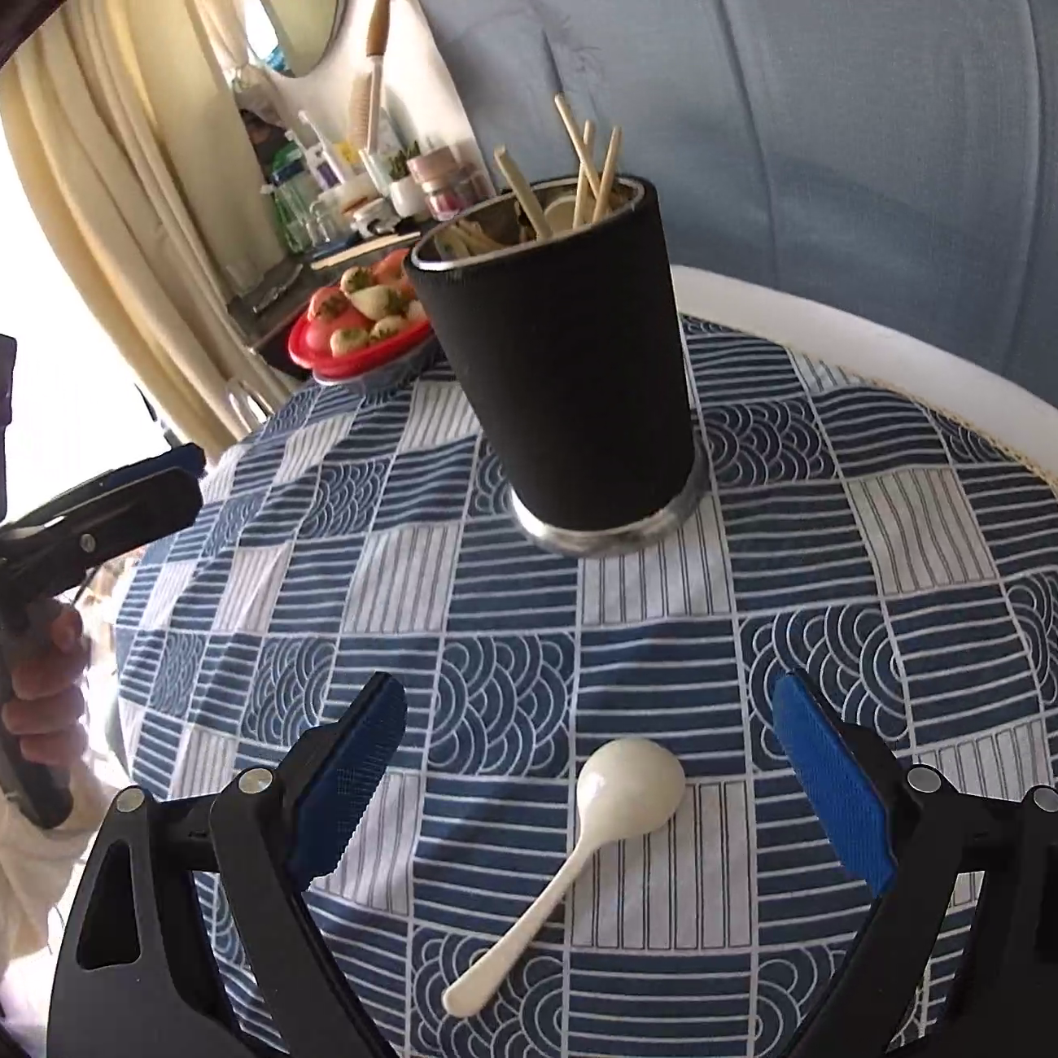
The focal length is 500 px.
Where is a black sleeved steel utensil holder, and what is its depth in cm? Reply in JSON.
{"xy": [577, 351], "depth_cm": 17.3}
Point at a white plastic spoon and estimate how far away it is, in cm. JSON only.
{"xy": [631, 791], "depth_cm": 17.8}
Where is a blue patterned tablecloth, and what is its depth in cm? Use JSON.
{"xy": [911, 570], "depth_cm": 21.0}
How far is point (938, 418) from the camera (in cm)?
25.2
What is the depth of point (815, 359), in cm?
31.1
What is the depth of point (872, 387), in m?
0.277
